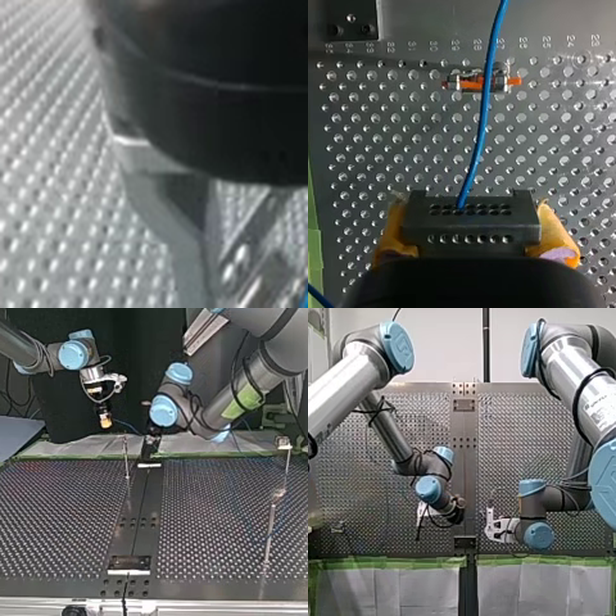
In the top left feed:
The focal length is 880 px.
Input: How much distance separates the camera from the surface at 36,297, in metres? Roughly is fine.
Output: About 0.40 metres from the camera.
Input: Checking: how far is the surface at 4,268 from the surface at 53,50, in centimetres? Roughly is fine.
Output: About 32 centimetres.
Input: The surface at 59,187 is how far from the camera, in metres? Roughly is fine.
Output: 0.51 metres or so.
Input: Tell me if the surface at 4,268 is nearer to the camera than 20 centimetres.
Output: no
